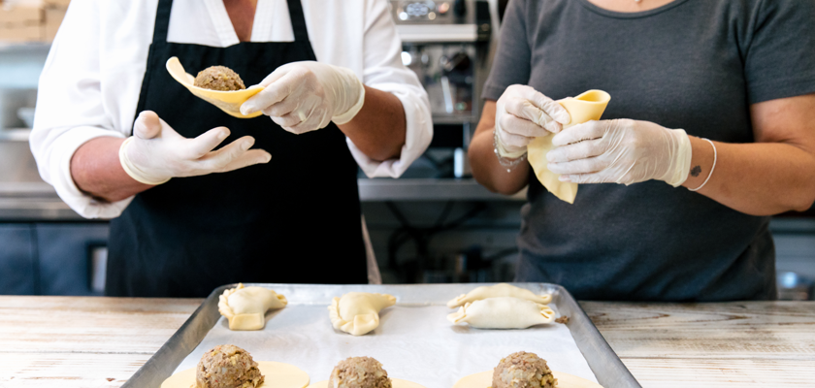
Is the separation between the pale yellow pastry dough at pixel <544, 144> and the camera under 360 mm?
No.
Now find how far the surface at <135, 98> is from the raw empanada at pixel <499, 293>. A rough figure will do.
Approximately 550 mm.
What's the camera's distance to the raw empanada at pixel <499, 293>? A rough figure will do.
Approximately 845 mm.
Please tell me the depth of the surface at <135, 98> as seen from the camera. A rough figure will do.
Approximately 920 mm.
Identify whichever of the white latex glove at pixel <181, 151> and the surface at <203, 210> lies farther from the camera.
The surface at <203, 210>.
